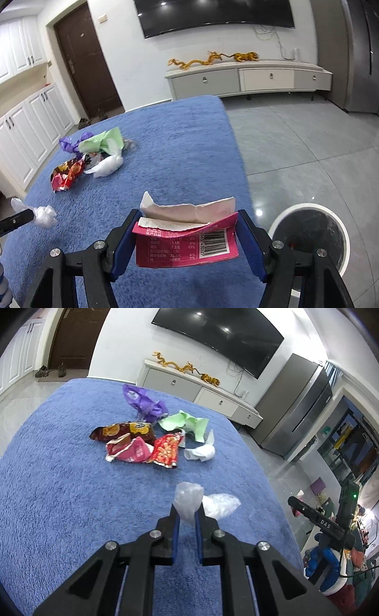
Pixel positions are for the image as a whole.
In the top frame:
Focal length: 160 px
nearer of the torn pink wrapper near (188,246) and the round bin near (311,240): torn pink wrapper
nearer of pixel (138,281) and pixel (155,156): pixel (138,281)
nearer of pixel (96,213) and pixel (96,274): pixel (96,274)
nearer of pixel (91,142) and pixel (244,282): pixel (244,282)
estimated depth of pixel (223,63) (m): 1.322
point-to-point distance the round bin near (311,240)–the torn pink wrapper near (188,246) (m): 0.517
